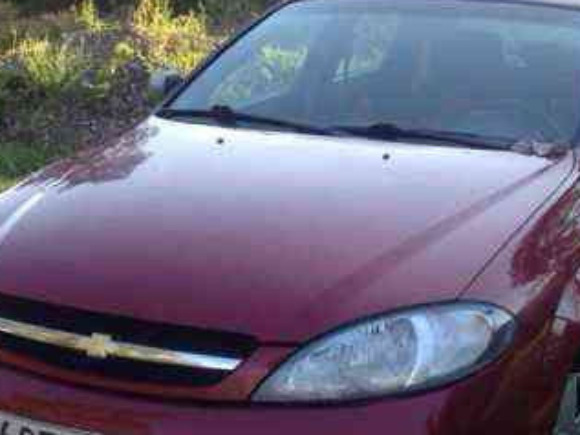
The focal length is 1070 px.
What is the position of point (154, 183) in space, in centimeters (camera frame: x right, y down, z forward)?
(-39, -10, 316)

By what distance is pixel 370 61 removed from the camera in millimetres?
3972

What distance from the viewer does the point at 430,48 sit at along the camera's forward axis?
12.7ft

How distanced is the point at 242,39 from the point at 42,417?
87.4 inches

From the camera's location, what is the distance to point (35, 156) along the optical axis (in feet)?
29.2

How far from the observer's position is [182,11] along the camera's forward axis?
15924 millimetres

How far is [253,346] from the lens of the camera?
241 cm

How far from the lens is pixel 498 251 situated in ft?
8.71

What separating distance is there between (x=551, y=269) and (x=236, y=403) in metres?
0.92

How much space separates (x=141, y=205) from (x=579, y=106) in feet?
4.96

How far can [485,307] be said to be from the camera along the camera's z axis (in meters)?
2.49

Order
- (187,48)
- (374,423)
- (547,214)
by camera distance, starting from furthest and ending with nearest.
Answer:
(187,48), (547,214), (374,423)

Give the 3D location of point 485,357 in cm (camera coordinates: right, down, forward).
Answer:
(45, 33, 244)

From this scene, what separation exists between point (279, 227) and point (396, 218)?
31 cm

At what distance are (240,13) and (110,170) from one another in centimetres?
1222

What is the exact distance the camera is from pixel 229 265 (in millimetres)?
2607

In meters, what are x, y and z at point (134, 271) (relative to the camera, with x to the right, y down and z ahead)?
(-0.37, 0.13, 2.62)

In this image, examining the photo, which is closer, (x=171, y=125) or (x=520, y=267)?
(x=520, y=267)

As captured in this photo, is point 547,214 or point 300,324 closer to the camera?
point 300,324

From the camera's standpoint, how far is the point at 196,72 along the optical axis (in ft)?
13.9

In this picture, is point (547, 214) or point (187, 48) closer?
point (547, 214)

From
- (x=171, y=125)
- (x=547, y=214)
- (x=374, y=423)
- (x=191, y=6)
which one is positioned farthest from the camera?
(x=191, y=6)

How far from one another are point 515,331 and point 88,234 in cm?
112
